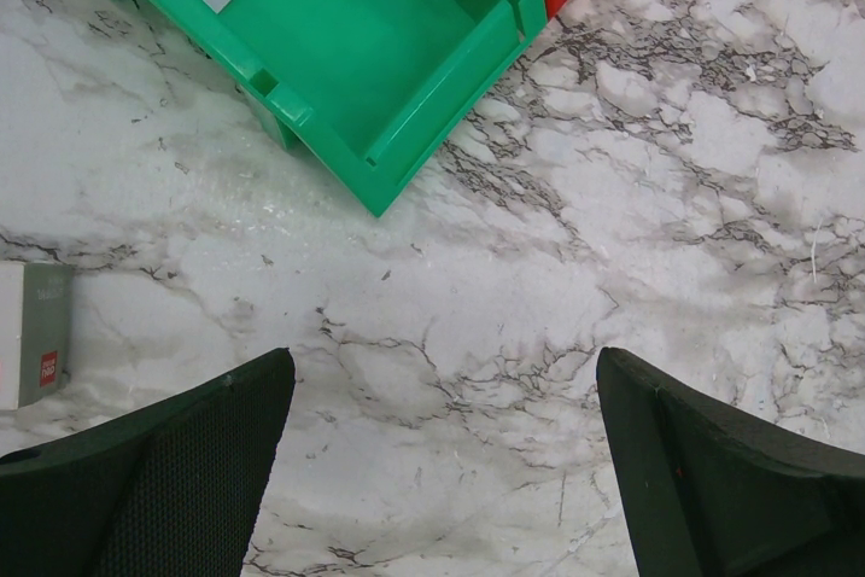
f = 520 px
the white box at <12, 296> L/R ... left
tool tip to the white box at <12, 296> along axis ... 1.6 inches
